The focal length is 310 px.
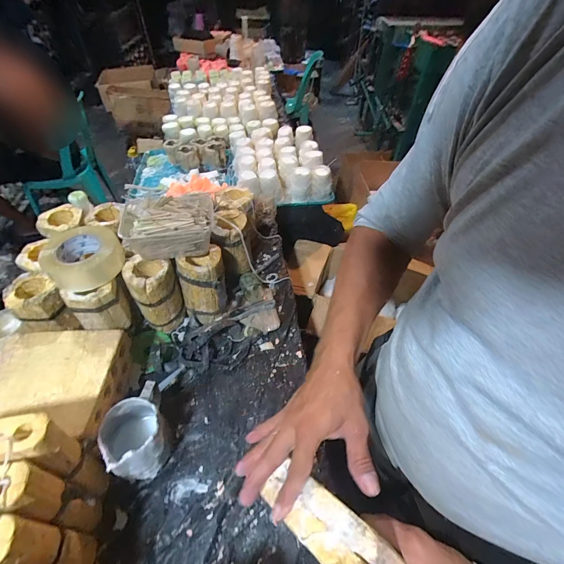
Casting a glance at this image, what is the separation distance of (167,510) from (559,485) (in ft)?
1.639

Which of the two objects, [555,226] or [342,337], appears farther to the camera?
[342,337]

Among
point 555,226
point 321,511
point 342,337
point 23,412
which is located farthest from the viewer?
point 23,412

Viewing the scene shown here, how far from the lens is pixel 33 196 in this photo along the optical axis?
1.877 metres

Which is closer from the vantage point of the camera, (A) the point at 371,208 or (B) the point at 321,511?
(B) the point at 321,511

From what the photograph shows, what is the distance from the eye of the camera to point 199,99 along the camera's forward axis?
1408 mm

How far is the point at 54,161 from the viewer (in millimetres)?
1648

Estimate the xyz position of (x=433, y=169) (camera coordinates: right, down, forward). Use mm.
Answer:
(146, -109, 303)

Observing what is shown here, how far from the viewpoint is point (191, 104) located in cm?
139.6

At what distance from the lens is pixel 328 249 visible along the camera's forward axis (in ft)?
3.530

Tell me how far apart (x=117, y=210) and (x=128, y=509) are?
58.3cm

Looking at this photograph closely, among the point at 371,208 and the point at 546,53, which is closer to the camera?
the point at 546,53

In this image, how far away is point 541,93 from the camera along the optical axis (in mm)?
195

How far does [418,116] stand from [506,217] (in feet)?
8.352

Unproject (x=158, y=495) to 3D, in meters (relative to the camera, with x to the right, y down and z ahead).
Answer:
(-0.193, 0.334, 0.489)

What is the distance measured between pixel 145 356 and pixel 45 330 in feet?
0.614

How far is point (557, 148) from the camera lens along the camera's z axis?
181 mm

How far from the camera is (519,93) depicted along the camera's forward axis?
20.7cm

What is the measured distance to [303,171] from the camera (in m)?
0.996

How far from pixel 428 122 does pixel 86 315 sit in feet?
2.021

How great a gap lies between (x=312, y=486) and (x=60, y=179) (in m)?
2.023

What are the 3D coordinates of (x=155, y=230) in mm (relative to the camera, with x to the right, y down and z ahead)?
(-228, -93, 557)

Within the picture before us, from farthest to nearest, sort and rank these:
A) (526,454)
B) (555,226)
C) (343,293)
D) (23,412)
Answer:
1. (23,412)
2. (343,293)
3. (526,454)
4. (555,226)
